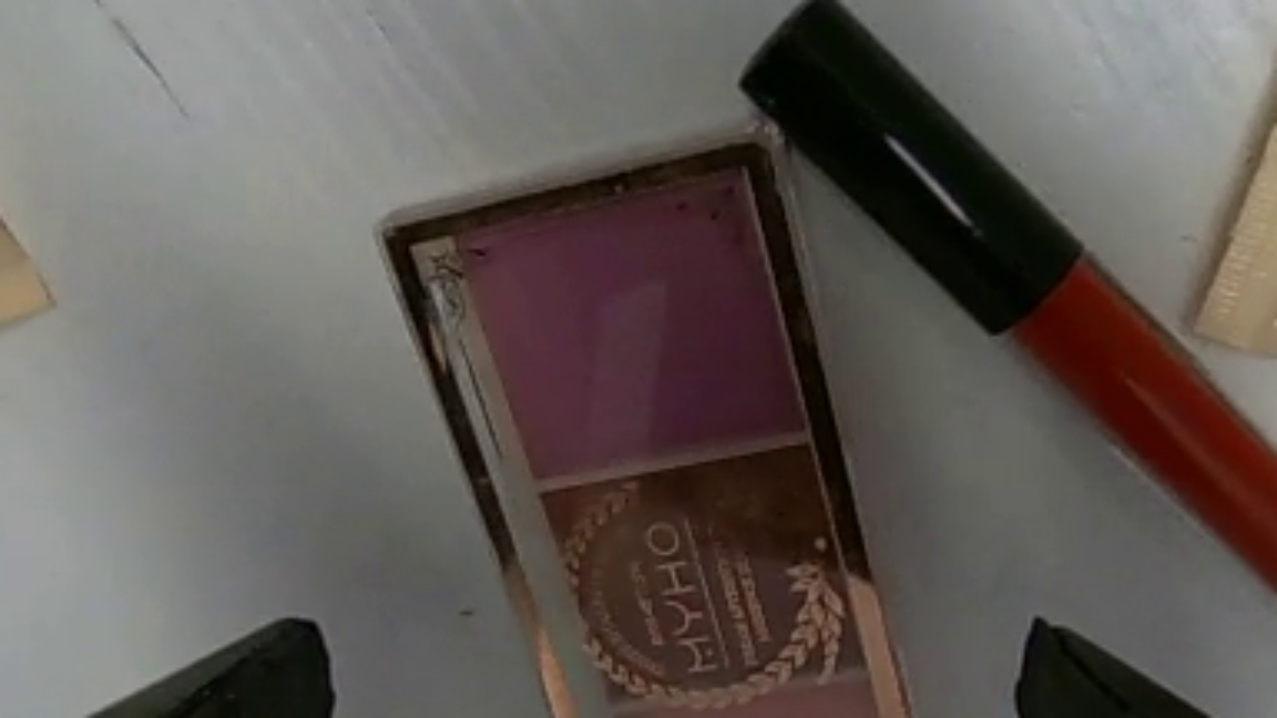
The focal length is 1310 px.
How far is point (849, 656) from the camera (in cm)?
16.9
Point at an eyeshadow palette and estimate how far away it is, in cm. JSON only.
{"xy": [610, 320], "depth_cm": 15.4}
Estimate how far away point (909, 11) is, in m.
0.14
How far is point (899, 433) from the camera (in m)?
0.16
